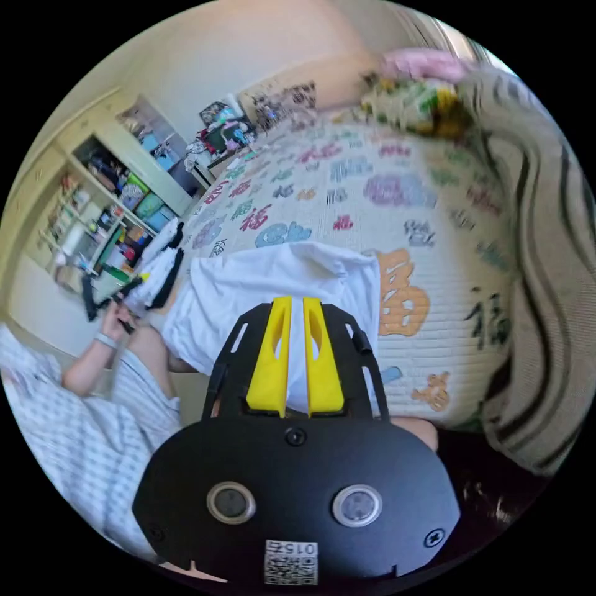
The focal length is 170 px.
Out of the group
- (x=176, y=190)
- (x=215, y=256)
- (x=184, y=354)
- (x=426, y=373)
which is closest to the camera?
(x=426, y=373)

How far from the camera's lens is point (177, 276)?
0.724 metres

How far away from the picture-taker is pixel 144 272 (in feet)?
2.140

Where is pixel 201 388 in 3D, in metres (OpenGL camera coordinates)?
(-0.717, -0.633, -1.093)

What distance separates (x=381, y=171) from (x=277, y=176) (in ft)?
1.643

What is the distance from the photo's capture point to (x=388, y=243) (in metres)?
0.370

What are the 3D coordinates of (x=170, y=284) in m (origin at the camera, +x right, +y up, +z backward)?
(-0.609, 0.092, -0.702)

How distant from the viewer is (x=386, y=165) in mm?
490

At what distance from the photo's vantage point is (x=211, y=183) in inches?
83.17

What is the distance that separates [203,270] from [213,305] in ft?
0.528

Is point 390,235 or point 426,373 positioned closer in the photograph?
point 426,373

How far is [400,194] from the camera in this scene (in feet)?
1.352

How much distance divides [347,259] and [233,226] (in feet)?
1.789

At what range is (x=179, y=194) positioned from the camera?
2.368 metres

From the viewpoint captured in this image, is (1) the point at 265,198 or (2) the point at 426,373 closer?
(2) the point at 426,373

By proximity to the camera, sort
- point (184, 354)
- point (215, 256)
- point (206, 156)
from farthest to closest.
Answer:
point (206, 156) → point (215, 256) → point (184, 354)

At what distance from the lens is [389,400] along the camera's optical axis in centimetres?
25.4

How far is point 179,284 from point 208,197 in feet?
2.563

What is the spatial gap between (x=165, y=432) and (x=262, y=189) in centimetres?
99.5

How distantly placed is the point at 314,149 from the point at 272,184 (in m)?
0.370

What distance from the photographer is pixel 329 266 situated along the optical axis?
394mm

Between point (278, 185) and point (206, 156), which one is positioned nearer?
point (278, 185)

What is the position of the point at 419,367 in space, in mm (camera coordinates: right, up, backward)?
(217, -114, -251)
